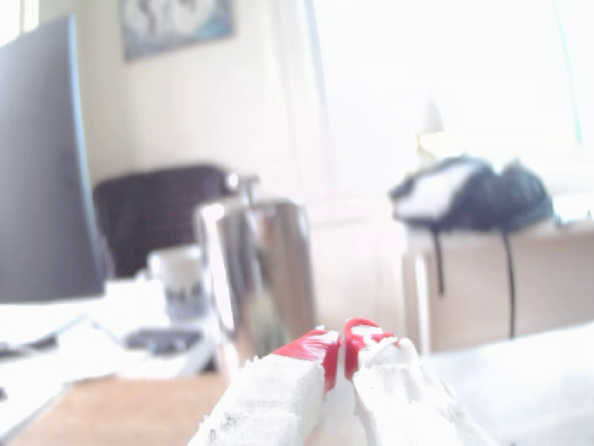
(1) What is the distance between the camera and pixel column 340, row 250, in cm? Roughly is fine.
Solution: Pixel column 340, row 250 sits about 152 centimetres away.
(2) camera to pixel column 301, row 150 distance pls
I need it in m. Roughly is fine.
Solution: The depth is 1.47 metres.
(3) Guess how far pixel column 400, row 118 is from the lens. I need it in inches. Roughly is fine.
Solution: About 57 inches.
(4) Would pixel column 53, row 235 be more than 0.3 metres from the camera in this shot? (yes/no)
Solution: yes
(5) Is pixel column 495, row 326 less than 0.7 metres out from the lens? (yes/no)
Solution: no
